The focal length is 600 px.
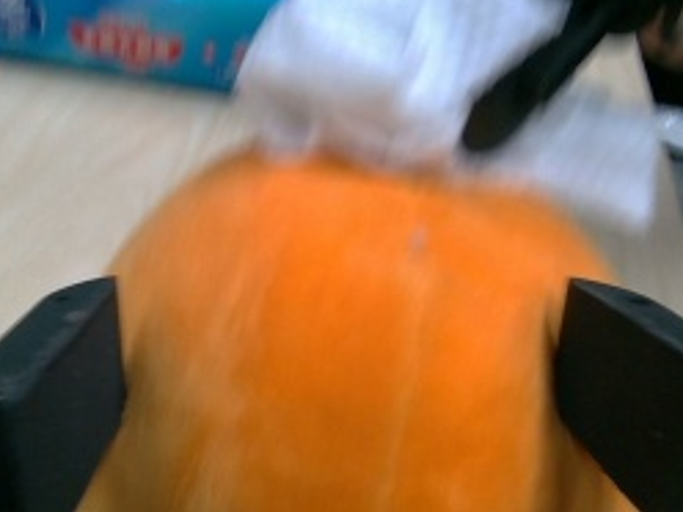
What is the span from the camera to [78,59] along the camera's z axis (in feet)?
1.00

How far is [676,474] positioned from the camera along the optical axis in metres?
0.07

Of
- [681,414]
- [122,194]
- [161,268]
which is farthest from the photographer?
[122,194]

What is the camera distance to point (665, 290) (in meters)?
0.24

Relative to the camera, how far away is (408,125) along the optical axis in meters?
0.11

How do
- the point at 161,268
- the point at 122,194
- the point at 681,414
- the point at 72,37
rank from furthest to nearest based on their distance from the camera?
the point at 72,37
the point at 122,194
the point at 161,268
the point at 681,414

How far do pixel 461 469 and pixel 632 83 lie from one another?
0.35 meters

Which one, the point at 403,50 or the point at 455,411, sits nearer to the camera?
the point at 455,411

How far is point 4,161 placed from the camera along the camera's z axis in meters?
0.26

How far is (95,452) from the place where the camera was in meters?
0.07

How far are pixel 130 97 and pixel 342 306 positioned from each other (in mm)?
265

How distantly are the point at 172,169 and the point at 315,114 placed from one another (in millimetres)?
167

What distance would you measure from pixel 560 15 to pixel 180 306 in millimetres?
92

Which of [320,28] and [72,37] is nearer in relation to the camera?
[320,28]

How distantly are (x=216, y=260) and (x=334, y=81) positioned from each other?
0.04m

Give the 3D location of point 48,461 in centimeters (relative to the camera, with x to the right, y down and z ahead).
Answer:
(-3.2, 2.2, 6.1)

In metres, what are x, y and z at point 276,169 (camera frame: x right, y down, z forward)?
(-0.013, -0.017, 0.115)

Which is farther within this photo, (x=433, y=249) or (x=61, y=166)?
(x=61, y=166)

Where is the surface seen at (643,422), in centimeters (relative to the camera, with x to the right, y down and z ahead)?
(3.6, 2.0, 7.5)

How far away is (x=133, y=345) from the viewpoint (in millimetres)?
87

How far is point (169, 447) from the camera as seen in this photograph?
0.08 m

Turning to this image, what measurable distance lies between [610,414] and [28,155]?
264 mm

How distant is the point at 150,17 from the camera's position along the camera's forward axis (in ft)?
0.94
